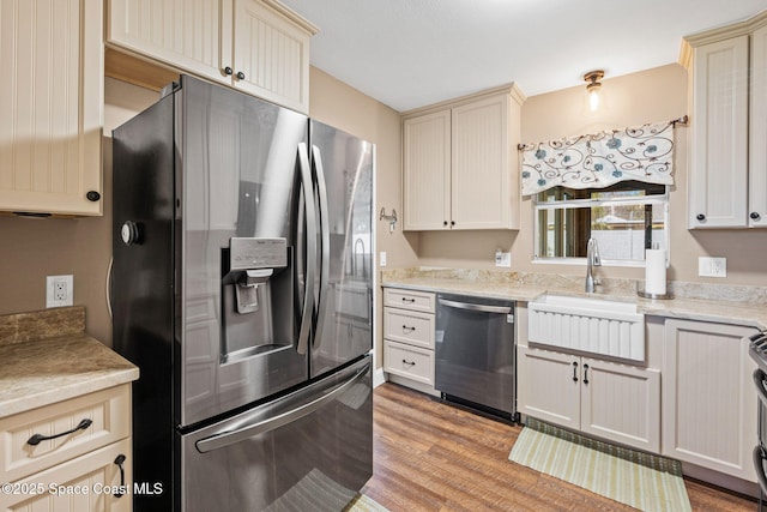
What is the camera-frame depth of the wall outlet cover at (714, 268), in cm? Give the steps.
Edges: (698, 267), (726, 267)
Physical size parallel to the image plane ≈ 18.6 cm
Apparent size = 726 − 698 = 28 px
Focal length ≈ 350 px
Distance = focal length × physical size ÷ apparent size = 350 × 18.6 ÷ 28 = 232.5 cm
